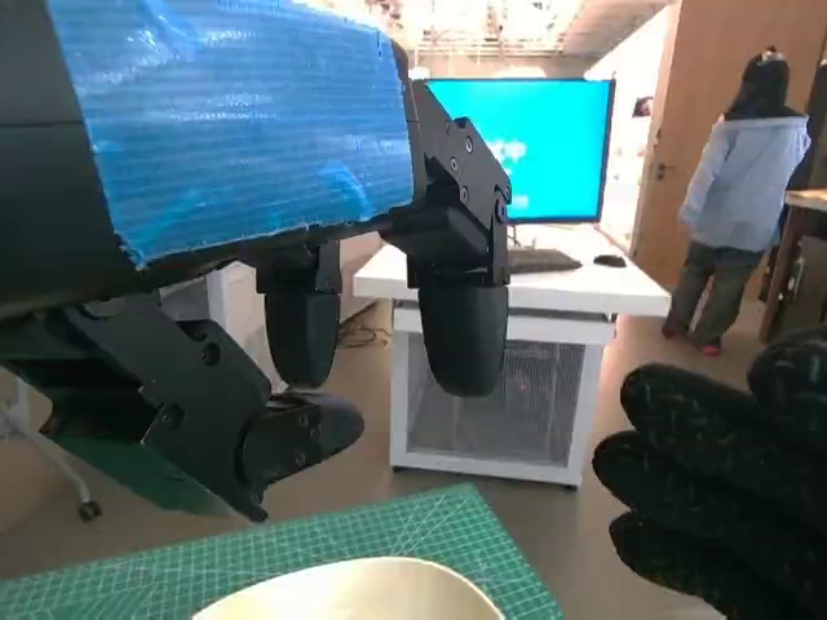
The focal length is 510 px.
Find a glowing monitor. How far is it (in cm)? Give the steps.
Position in the image: (544, 150)
Edges: (521, 78), (523, 222)
Span in the image = sqrt((523 - 521)^2 + (222 - 78)^2) = 144 px
True span ≈ 33.6 cm
Distance from the camera = focal length * true span / span in the image = 510 * 33.6 / 144 = 119.0 cm
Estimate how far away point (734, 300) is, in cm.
248.9
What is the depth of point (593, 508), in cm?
144.1
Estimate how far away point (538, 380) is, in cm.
151.0
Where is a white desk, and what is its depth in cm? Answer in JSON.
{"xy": [544, 291], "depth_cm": 115.1}
